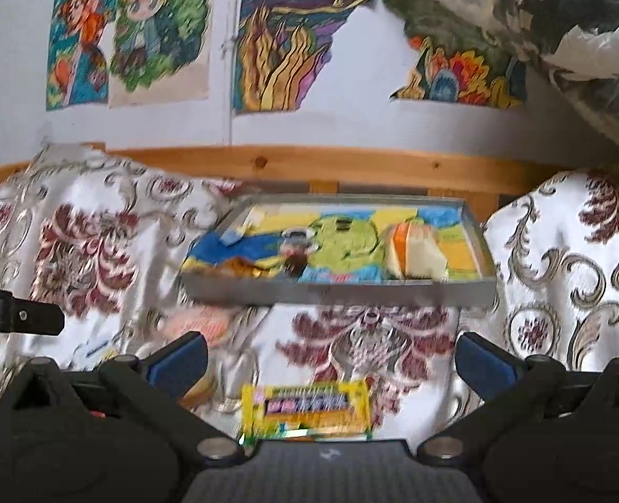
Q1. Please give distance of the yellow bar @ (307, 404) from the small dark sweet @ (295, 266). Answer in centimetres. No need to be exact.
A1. 20 centimetres

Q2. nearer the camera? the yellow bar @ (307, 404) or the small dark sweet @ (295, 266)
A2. the yellow bar

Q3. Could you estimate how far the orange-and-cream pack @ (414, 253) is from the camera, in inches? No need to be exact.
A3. 14 inches

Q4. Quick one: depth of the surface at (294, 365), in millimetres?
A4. 344 millimetres

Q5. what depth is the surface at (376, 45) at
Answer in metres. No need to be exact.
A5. 0.59 metres

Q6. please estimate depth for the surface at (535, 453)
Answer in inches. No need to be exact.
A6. 2 inches

